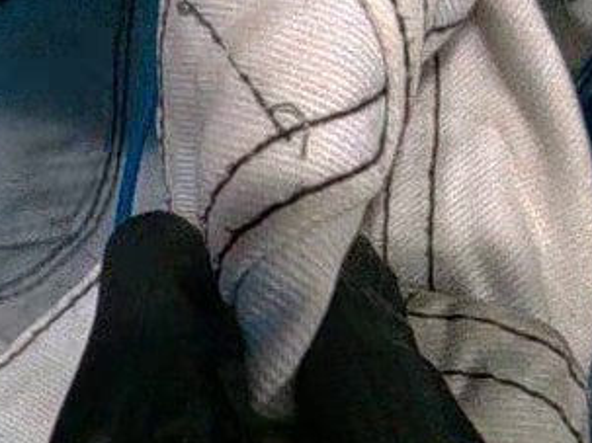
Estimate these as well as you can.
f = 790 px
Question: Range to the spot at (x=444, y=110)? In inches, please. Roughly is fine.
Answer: About 4 inches

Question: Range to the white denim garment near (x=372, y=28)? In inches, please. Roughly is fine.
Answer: About 3 inches

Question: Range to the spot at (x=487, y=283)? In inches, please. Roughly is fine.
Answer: About 4 inches

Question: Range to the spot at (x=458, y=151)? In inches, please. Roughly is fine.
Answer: About 4 inches

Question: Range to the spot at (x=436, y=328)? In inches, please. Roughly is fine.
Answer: About 4 inches

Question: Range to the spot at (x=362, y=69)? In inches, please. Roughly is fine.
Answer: About 3 inches

